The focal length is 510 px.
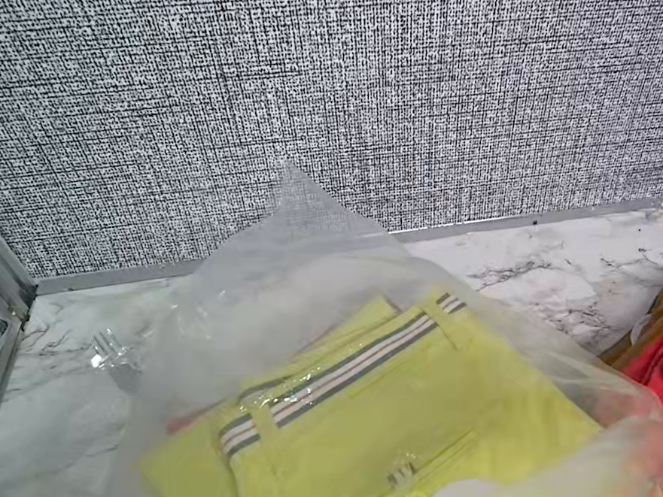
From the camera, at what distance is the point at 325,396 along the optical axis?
1.163 ft

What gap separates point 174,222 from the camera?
0.60 metres

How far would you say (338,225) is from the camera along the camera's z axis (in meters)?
0.61

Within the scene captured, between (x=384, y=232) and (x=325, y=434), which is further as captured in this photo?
(x=384, y=232)

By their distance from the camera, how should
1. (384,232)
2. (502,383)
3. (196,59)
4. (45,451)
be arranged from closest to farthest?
1. (502,383)
2. (45,451)
3. (196,59)
4. (384,232)

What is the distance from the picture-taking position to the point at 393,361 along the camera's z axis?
0.37 meters

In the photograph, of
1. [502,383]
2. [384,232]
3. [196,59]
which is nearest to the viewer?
[502,383]

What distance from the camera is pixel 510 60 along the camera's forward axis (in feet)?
1.73

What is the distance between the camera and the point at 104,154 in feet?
1.82

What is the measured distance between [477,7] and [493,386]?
344 mm

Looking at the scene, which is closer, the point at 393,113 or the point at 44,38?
the point at 44,38

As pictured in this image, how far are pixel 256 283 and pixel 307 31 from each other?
242 millimetres

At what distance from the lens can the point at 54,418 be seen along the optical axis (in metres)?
0.48

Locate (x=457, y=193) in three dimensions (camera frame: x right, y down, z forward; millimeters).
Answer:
(158, -61, 612)

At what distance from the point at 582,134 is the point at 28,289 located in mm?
659

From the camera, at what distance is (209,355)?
19.93 inches

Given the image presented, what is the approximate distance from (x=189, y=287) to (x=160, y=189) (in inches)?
4.09

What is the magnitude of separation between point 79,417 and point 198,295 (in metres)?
0.15

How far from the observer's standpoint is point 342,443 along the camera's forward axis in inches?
13.03

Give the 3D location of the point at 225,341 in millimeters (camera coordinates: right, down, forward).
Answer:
(-102, 91, 515)

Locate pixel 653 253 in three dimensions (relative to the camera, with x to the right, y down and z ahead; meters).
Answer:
(0.380, 0.005, 0.549)

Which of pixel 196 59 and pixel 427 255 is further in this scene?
pixel 427 255

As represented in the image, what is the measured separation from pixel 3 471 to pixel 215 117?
13.89 inches
